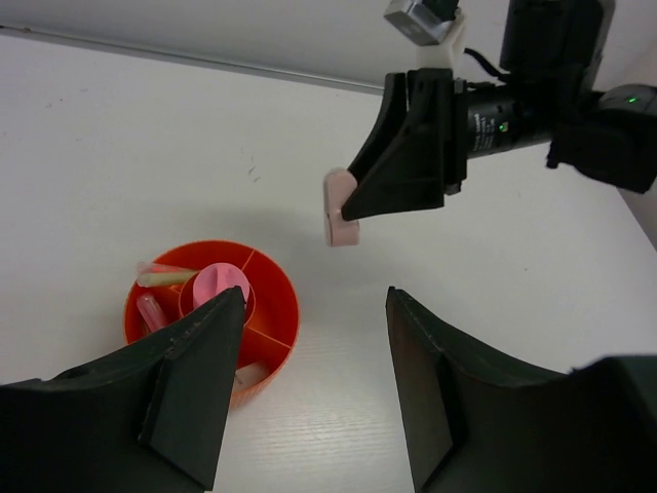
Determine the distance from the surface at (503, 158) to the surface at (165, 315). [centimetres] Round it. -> My estimate is 64 cm.
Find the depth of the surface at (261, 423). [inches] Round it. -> Its depth is about 16 in.
